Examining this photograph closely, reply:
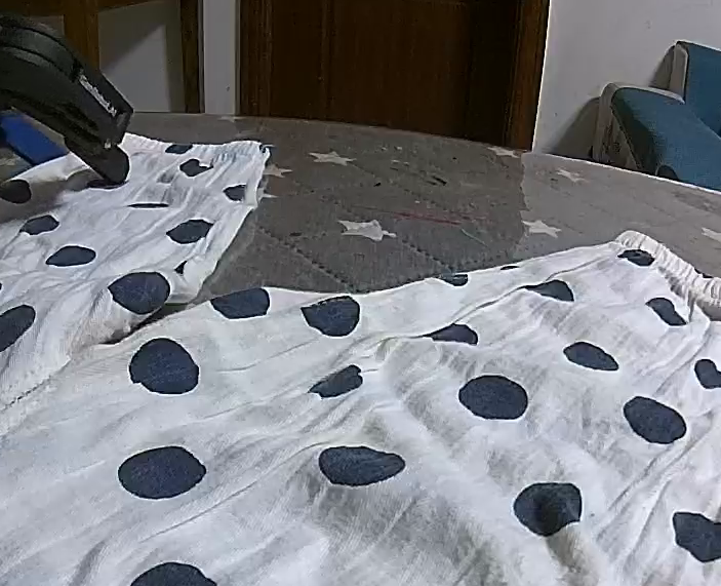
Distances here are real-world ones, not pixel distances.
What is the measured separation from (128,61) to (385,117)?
81.2 cm

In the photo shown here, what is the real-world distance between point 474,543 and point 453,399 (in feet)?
0.21

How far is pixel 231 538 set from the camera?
165 millimetres

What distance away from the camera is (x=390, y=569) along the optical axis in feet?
0.53

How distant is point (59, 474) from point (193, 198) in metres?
0.22

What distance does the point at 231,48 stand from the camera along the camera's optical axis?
2169 mm

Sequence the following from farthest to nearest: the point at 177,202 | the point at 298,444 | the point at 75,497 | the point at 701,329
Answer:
the point at 177,202 → the point at 701,329 → the point at 298,444 → the point at 75,497

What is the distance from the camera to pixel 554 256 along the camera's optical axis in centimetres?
33.7

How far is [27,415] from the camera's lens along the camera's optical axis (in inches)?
7.52

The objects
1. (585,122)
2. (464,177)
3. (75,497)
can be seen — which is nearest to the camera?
(75,497)

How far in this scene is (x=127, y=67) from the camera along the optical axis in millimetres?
2227

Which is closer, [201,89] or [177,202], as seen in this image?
[177,202]

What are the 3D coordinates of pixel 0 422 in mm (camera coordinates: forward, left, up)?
(187, 97, -33)

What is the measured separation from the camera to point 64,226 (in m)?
0.34

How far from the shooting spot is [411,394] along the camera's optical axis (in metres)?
0.23

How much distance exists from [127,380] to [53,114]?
0.15 meters

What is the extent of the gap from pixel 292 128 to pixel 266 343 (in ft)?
1.10

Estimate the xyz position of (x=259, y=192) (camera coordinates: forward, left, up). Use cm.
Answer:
(40.5, 5.2, 5.5)

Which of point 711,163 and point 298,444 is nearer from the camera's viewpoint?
point 298,444

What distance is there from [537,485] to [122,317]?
0.442 ft

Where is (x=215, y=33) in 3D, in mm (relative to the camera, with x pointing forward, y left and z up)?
(2156, 397, 787)

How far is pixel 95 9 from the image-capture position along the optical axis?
146.9 centimetres

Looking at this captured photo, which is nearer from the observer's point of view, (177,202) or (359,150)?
(177,202)
